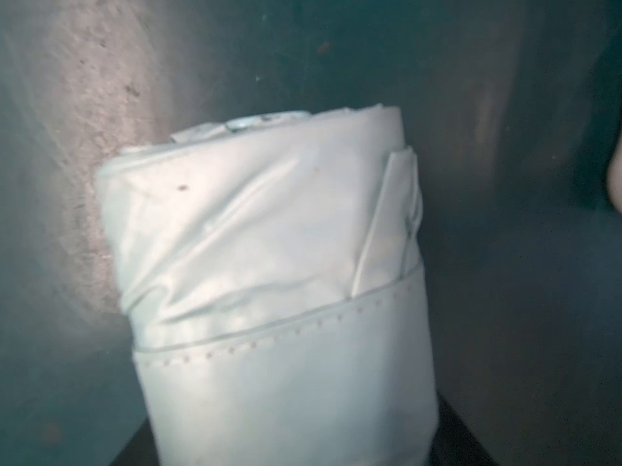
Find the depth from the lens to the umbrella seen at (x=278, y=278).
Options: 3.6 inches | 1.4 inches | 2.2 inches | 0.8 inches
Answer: 2.2 inches
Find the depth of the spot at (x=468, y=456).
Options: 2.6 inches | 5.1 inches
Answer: 2.6 inches
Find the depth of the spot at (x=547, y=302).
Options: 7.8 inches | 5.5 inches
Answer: 5.5 inches
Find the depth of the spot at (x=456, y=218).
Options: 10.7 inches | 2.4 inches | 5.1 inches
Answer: 5.1 inches
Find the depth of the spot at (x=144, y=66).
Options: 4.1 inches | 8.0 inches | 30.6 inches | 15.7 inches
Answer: 4.1 inches
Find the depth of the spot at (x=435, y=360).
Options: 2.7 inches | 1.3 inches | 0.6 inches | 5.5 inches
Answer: 5.5 inches
